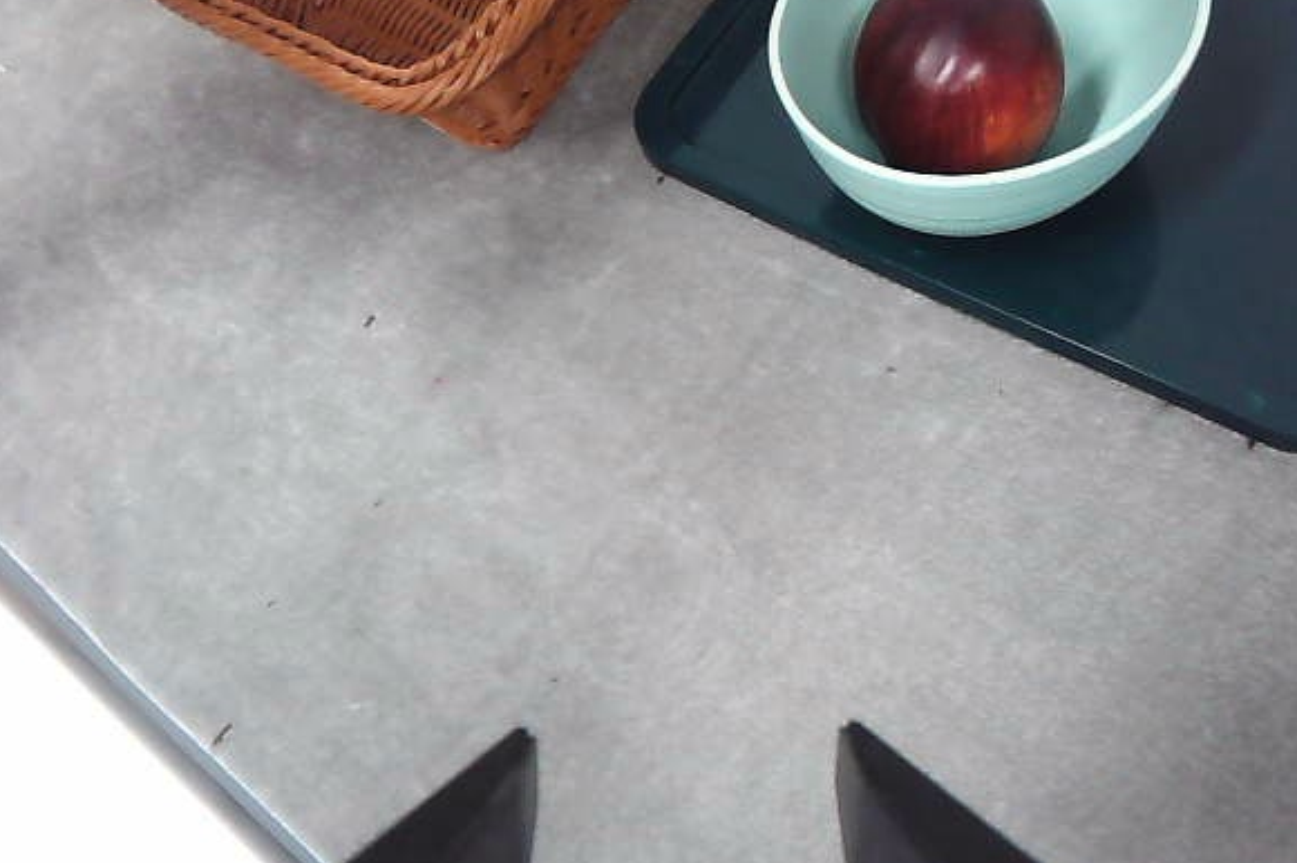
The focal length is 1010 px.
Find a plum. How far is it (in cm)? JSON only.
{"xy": [955, 77], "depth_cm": 28.3}
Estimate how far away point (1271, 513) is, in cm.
27.4
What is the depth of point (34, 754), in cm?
35.5
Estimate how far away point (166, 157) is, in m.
0.449
